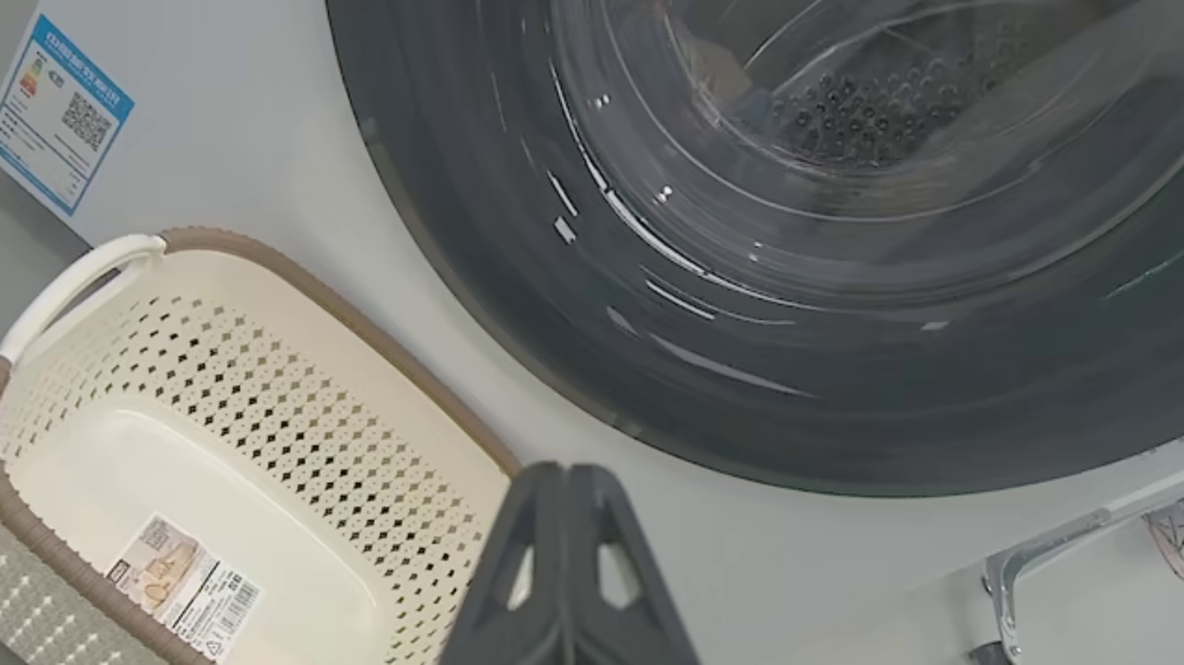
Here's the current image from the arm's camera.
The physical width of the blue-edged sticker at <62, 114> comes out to 7 cm.
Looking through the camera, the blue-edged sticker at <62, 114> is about 51 cm away.
